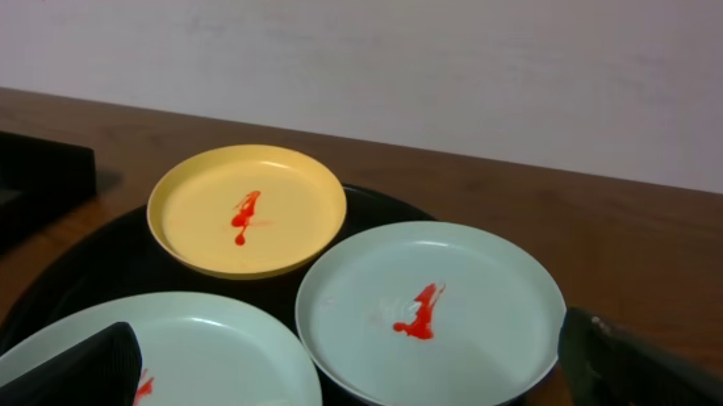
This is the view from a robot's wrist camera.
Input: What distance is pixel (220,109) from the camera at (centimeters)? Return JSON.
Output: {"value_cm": 66.0}
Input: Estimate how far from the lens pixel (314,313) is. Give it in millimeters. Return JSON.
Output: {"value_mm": 318}
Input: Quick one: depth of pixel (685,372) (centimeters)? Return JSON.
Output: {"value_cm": 6.8}
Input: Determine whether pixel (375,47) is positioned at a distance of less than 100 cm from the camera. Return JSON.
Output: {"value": true}
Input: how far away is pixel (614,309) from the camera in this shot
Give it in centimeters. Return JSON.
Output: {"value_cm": 36.2}
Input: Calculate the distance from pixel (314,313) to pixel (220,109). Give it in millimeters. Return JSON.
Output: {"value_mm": 453}
